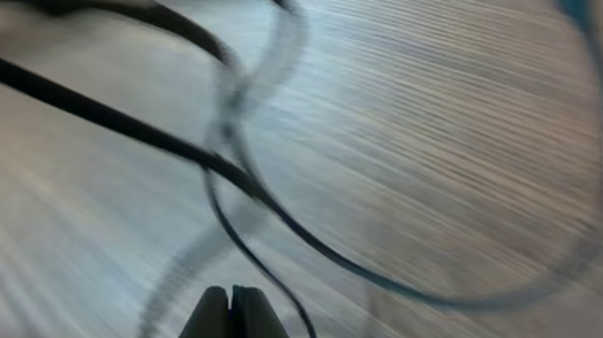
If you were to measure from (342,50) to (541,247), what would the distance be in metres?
0.138

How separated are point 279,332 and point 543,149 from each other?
0.205 metres

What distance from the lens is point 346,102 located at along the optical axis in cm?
28.9

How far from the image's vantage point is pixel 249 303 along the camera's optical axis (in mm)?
85

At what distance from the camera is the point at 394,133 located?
27.8 cm

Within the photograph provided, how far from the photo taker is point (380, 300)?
282mm

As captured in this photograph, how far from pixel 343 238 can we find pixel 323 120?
6.6 cm

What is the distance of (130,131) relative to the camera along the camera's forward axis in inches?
14.52

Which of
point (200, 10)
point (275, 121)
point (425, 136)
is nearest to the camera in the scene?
point (425, 136)

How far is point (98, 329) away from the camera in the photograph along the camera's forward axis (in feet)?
1.258

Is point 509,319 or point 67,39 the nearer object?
point 509,319

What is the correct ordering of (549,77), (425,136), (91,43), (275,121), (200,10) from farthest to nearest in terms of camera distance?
(91,43), (200,10), (275,121), (425,136), (549,77)

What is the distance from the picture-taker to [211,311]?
0.267 feet

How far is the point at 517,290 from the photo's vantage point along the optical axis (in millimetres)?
252

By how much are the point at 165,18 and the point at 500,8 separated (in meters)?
0.219

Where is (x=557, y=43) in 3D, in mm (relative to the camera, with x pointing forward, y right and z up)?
(243, 114, 57)

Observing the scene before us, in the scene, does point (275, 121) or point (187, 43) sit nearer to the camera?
point (275, 121)

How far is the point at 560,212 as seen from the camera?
0.799 ft

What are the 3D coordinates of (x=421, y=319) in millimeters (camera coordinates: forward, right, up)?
(272, 58, -73)

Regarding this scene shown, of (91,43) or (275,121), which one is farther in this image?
(91,43)

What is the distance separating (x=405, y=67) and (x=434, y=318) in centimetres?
12.5

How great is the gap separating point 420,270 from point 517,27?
125mm

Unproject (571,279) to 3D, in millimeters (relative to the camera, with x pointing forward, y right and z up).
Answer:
(242, 114, -47)
